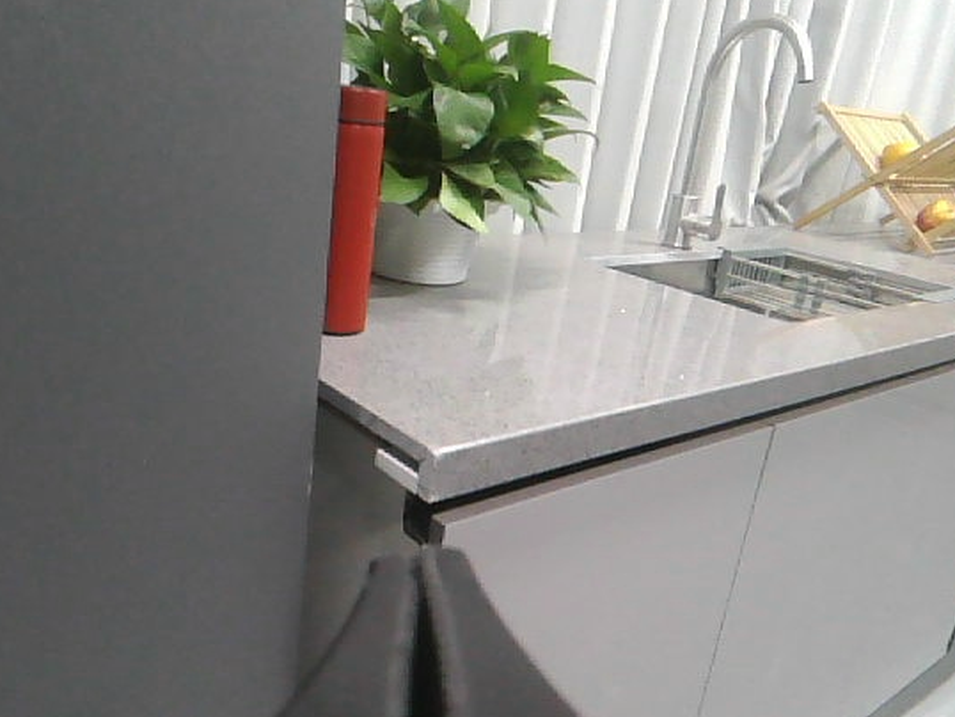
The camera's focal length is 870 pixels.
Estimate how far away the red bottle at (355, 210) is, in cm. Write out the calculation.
True span ≈ 23.5 cm
Endpoints: (346, 334), (365, 88)
Span in the image = √((365 - 346)² + (334 - 88)²) = 247 px
Depth = focal length × true span / span in the image = 870 × 23.5 / 247 = 82.8 cm
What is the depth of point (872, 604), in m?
1.33
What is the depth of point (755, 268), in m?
1.58
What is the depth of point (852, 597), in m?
1.27
